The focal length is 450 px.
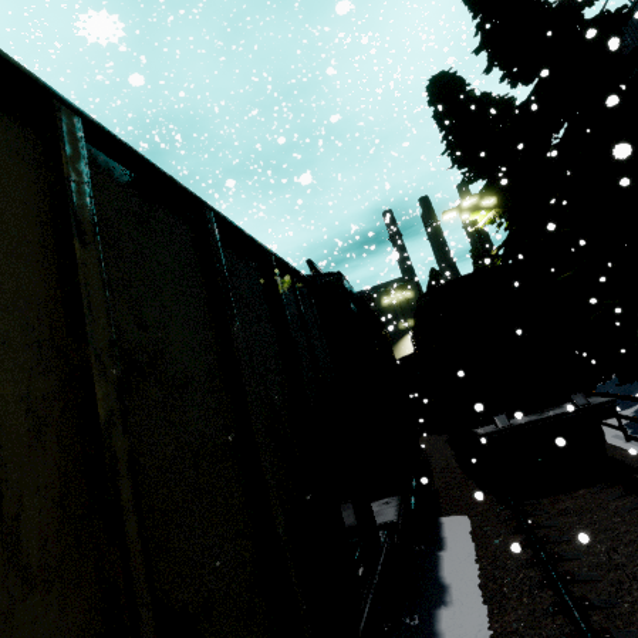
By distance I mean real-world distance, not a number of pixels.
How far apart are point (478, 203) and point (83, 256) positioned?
21492 mm

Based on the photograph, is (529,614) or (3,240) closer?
(3,240)

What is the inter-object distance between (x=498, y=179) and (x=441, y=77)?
559 cm

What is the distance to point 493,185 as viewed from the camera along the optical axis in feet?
65.4

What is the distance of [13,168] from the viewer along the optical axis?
4.81ft

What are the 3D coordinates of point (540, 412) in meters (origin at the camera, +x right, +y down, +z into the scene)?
(5.07, 2.07, 10.71)

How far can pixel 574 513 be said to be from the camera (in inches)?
332

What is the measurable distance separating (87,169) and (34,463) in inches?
42.7

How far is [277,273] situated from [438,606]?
5.38 m

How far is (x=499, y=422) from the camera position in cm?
1024

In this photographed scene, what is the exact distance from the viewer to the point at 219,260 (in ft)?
9.02

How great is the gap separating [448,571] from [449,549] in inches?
38.7

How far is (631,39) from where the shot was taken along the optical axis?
1600cm

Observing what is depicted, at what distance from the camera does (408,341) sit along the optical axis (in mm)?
58139

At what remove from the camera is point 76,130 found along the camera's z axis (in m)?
1.72

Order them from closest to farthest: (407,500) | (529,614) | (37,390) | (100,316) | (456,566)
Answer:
1. (37,390)
2. (100,316)
3. (529,614)
4. (407,500)
5. (456,566)

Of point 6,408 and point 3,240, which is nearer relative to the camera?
point 6,408

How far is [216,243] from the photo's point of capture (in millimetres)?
2786

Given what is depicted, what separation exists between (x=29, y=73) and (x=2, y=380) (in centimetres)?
108

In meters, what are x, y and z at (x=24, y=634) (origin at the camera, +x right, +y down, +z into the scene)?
(-0.69, 0.73, 1.13)

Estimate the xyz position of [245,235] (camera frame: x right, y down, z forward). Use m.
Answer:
(-0.56, -0.65, 3.37)

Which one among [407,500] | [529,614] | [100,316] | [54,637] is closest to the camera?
[54,637]

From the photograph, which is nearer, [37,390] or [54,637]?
[54,637]
